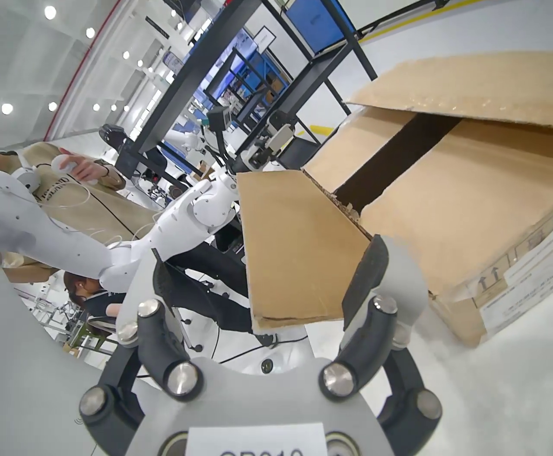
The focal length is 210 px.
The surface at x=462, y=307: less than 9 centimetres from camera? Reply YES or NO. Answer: NO.
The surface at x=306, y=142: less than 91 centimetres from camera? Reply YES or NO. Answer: NO.
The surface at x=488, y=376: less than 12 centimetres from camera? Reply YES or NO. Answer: NO.
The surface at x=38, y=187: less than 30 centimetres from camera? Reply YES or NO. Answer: NO.
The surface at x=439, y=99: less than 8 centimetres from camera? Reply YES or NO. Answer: NO.
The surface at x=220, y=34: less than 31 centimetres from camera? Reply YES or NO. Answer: NO.
